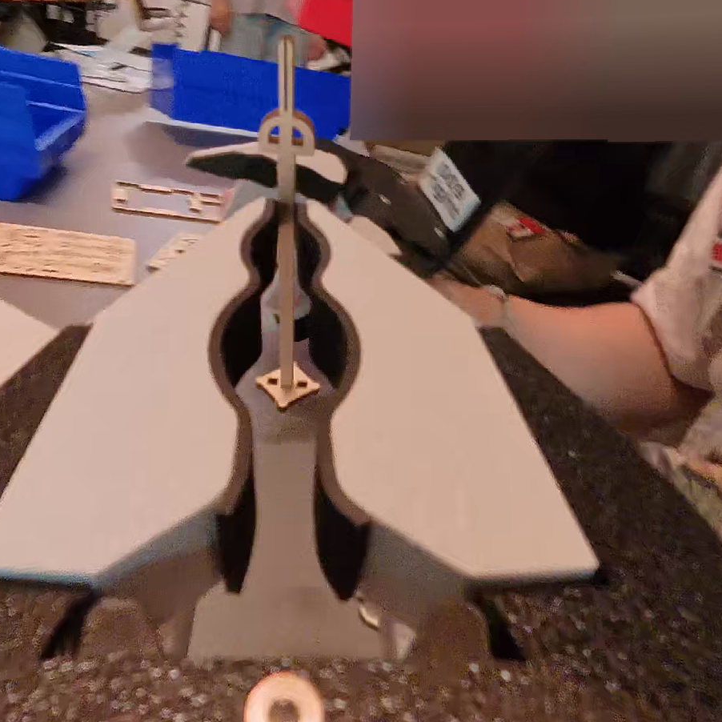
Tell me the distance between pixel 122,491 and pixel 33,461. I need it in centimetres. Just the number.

1.2

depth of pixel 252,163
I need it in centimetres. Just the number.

29.3

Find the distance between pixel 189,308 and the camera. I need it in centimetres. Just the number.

9.8

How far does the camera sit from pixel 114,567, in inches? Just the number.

2.6

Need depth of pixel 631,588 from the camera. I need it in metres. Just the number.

0.070

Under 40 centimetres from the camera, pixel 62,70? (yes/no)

No

